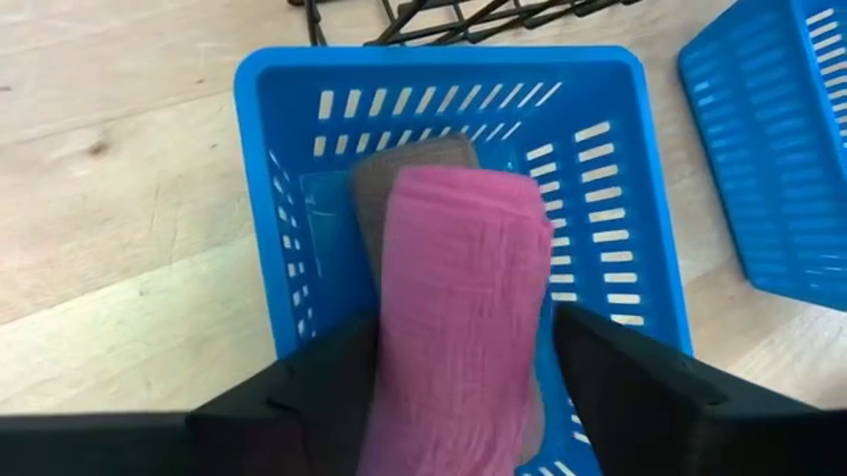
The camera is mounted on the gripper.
How much do the fingers need to go left or right to get in line with the blue basket at 548,106?
a) left by 3.0 cm
b) right by 3.0 cm
-> b
Work out whether, in its camera frame, the gripper shifts up or down to point straight at the blue basket at 548,106.
a) up
b) down
-> a
How far does the blue basket at 548,106 lie from the point of view of this shot?
a) 6.6 cm
b) 14.0 cm
-> b
